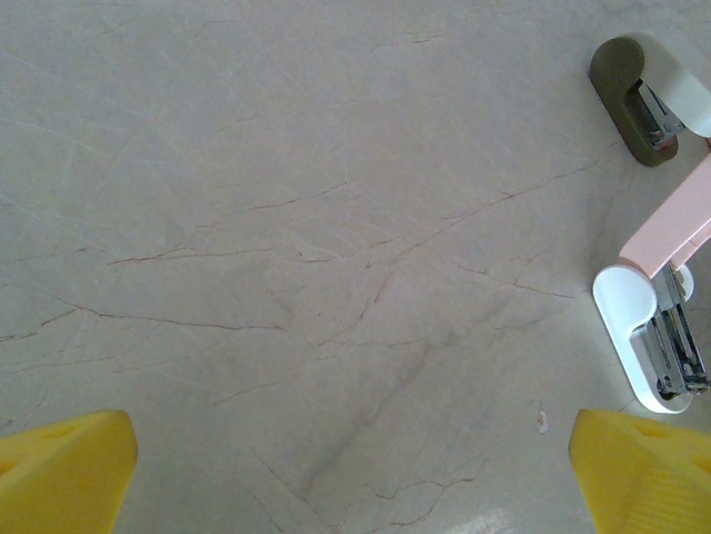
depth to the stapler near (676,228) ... 0.156 m
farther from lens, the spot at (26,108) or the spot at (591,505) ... the spot at (26,108)
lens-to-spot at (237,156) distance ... 0.153 m
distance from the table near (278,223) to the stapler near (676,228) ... 0.143 m
